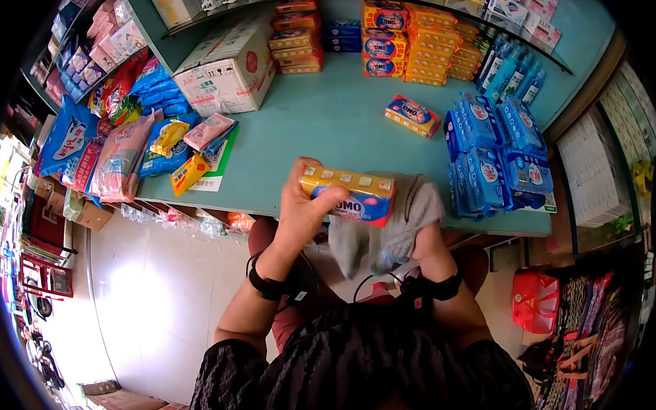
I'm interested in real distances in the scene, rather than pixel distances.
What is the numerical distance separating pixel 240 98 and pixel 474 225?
59.3 cm

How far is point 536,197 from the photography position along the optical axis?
0.964ft

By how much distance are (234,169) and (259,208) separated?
0.107 m

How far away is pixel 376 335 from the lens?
26.3cm

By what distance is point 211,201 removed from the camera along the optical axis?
0.451m

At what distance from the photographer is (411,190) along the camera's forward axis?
0.269m

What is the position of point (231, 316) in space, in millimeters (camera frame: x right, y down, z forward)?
(-153, 175, 295)

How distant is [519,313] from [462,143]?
101.9 cm

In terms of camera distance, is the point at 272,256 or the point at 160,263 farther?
the point at 160,263

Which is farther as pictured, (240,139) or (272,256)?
(240,139)

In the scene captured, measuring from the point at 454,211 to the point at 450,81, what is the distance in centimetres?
44.9

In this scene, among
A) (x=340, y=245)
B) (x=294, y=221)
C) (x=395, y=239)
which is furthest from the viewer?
(x=340, y=245)

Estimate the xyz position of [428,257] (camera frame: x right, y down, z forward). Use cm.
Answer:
(14.4, 7.5, 29.0)

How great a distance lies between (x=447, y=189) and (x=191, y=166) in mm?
562

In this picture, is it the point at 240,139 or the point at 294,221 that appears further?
the point at 240,139

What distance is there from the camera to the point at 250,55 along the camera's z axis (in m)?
0.400

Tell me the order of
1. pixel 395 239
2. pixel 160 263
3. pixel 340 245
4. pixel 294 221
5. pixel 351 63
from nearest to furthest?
pixel 294 221
pixel 395 239
pixel 340 245
pixel 351 63
pixel 160 263

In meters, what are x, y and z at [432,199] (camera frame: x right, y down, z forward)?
(0.118, -0.007, 0.232)

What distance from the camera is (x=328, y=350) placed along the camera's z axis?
22.9 cm

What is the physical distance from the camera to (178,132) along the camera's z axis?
455 millimetres

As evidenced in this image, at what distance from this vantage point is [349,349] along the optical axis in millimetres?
234

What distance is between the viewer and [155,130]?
1.566 feet

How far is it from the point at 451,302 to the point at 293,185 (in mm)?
301
